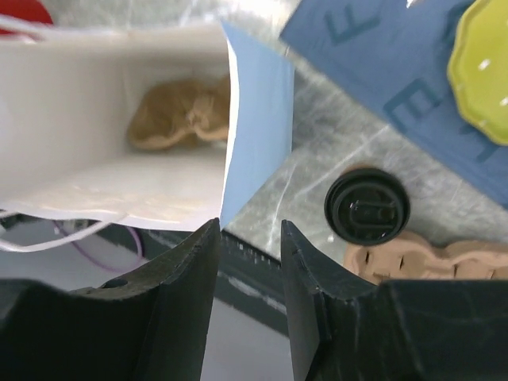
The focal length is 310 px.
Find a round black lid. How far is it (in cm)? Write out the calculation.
Location: (367, 206)
Endpoints: (325, 206), (409, 206)
Apparent span = 409 - 325 = 84 px
Actual span ≈ 8.6 cm
Depth = focal length × actual span / apparent span = 310 × 8.6 / 84 = 31.7 cm
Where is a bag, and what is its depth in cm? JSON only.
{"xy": [75, 85], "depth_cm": 31.2}
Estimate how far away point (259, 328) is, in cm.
53.3
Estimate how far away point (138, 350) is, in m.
0.061
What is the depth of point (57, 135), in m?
0.301
